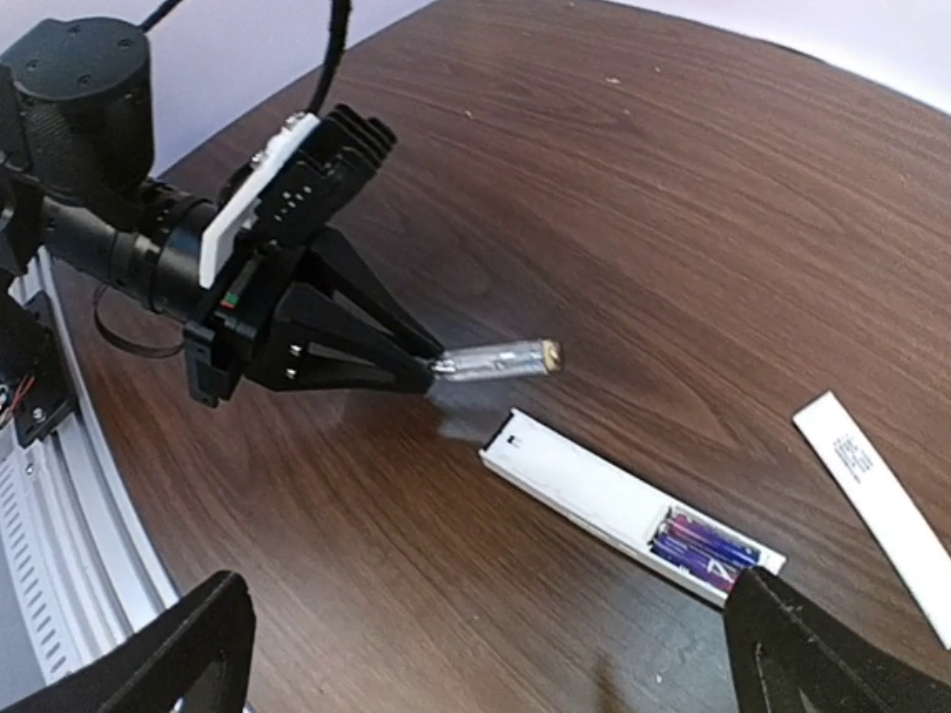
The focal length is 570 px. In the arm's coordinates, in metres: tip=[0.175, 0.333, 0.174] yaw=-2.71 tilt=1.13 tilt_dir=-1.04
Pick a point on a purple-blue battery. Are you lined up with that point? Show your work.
Purple-blue battery: pixel (685, 555)
Where the gripper would land if it went straight down: (568, 666)
Gap right in the image ≈ 0.055 m
Gap up in the image ≈ 0.041 m
Image right, in the arm's axes = (cos(yaw), sin(yaw)) = (cos(-2.71), sin(-2.71)) = (-0.908, -0.418)
Image up, in the arm's axes = (-sin(yaw), cos(yaw)) = (0.418, -0.908)
Move = gap right · image right + gap up · image up = 0.055 · (-0.908, -0.418) + 0.041 · (0.418, -0.908) = (-0.033, -0.060) m
New position = tip + move = (0.175, 0.333) + (-0.033, -0.060) = (0.142, 0.273) m
Length of the move = √((-0.033)² + (-0.060)²) = 0.068 m
Lined up (within 0.02 m)? 0.068 ≥ 0.02, so no
